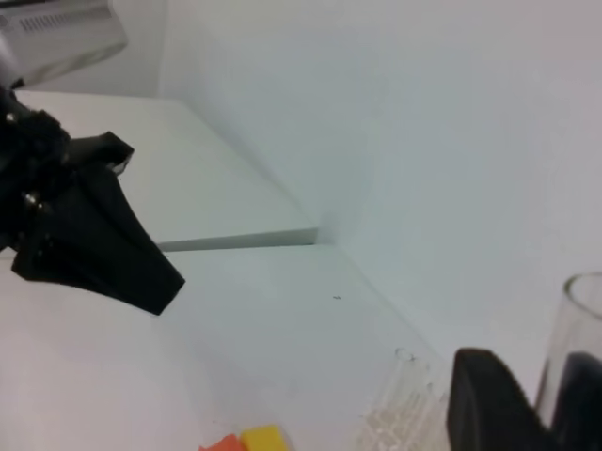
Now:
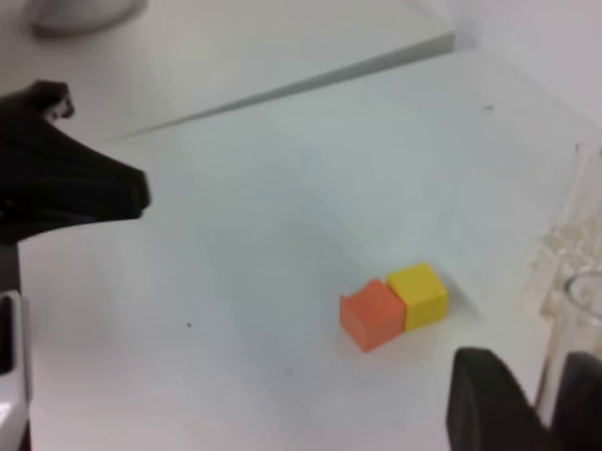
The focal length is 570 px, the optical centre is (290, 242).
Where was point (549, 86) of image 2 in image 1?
[384, 290]
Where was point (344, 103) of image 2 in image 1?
[223, 269]
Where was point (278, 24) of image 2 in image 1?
[175, 187]
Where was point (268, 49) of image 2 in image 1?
[163, 207]
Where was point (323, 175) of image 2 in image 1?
[196, 330]
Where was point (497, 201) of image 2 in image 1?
[335, 379]
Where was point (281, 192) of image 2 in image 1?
[157, 339]
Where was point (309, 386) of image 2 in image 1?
out of view
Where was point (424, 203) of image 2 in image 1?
[278, 370]
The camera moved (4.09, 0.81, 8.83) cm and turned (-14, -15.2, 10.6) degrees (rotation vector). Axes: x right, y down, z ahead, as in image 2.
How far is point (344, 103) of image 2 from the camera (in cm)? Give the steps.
In image 1: (223, 269)
Lens distortion: small
With the camera's turn undone = (223, 269) rotated by (14, 15.2, -10.6) degrees = (368, 126)
Disparity in x = 368 − 344 = 24 px
Pixels from centre = 368 − 290 = 78 px
Depth = (focal length × move right − pixels from centre × move ahead) / disparity = (570 × 4.09 − 78 × 8.83) / 24 = (2331.3 − 688.74) / 24 = 1642.56 / 24 = 68.4 cm
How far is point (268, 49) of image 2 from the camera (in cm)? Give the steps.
In image 1: (163, 207)
Lens distortion: small
With the camera's turn undone = (163, 207) rotated by (14, 15.2, -10.6) degrees = (297, 76)
Disparity in x = 297 − 268 = 29 px
Pixels from centre = 297 − 290 = 7 px
Depth = (focal length × move right − pixels from centre × move ahead) / disparity = (570 × 4.09 − 7 × 8.83) / 29 = (2331.3 − 61.81) / 29 = 2269.49 / 29 = 78.3 cm
